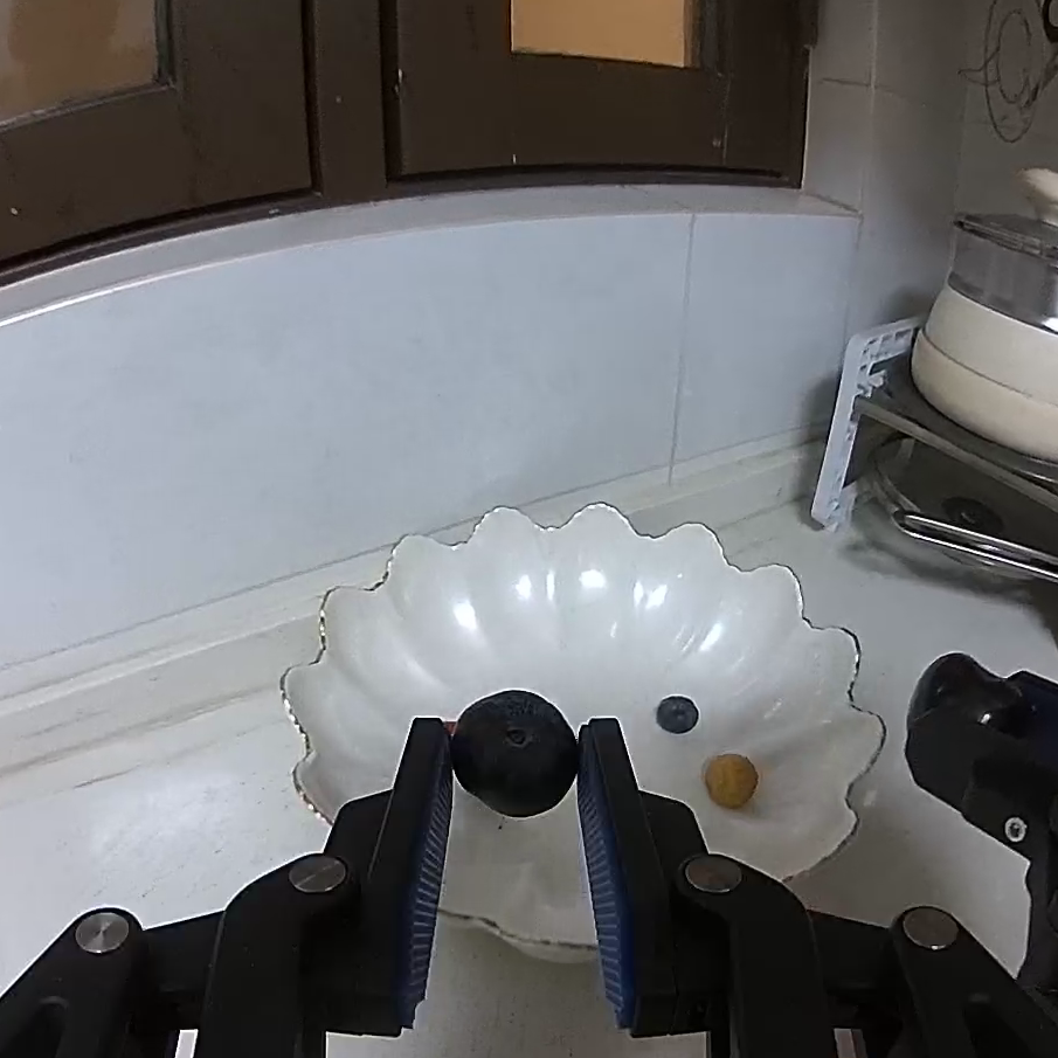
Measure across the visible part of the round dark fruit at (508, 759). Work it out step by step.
True span: about 2.1 cm
Edges: (479, 799), (551, 703)
Span in the image = sqrt((551 - 479)^2 + (799 - 703)^2) = 120 px
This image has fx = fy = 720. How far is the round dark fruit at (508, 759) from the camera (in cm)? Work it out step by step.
Depth = focal length * true span / span in the image = 720 * 2.1 / 120 = 12.6 cm
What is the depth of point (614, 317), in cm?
42.6
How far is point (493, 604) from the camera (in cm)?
43.4
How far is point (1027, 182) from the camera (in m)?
0.351
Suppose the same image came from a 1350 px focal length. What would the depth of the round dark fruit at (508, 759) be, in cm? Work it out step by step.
Depth = focal length * true span / span in the image = 1350 * 2.1 / 120 = 23.6 cm
